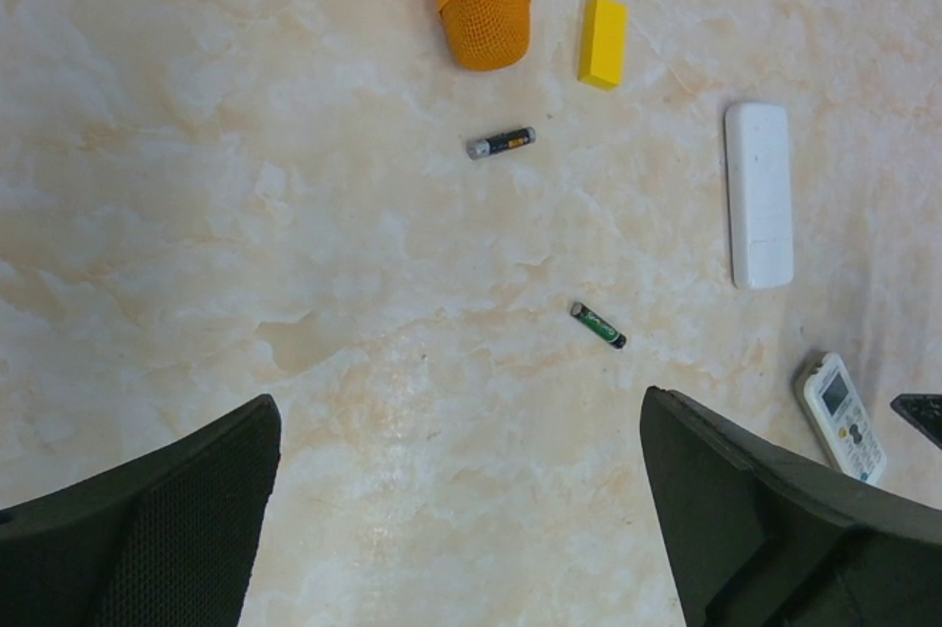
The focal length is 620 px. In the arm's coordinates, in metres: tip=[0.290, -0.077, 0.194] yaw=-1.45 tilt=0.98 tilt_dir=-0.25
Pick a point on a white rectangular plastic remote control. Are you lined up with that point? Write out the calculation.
White rectangular plastic remote control: at (754, 123)
Where the gripper would land if it went straight down: (296, 369)
Gap right in the image ≈ 0.316 m
Gap up in the image ≈ 0.169 m
Image right, in the arm's axes = (cos(yaw), sin(yaw)) = (cos(-1.45), sin(-1.45)) = (0.121, -0.993)
Image up, in the arm's axes = (-sin(yaw), cos(yaw)) = (0.993, 0.121)
Move = gap right × image right + gap up × image up = 0.316 × (0.121, -0.993) + 0.169 × (0.993, 0.121) = (0.206, -0.293) m
Goal = tip + move = (0.290, -0.077) + (0.206, -0.293) = (0.496, -0.370) m
Distance to move = √(0.206² + (-0.293)²) = 0.358 m
Lined up (within 0.02 m)? 0.358 ≥ 0.02, so no
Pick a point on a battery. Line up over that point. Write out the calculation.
Battery: at (582, 312)
Where the gripper would land if it went straight down: (296, 369)
Gap right in the image ≈ 0.171 m
Gap up in the image ≈ 0.031 m
Image right, in the arm's axes = (cos(yaw), sin(yaw)) = (cos(-1.45), sin(-1.45)) = (0.121, -0.993)
Image up, in the arm's axes = (-sin(yaw), cos(yaw)) = (0.993, 0.121)
Move = gap right × image right + gap up × image up = 0.171 × (0.121, -0.993) + 0.031 × (0.993, 0.121) = (0.051, -0.166) m
Goal = tip + move = (0.290, -0.077) + (0.051, -0.166) = (0.341, -0.243) m
Distance to move = √(0.051² + (-0.166)²) = 0.174 m
Lined up to begin with (within 0.02 m)? 0.174 ≥ 0.02, so no
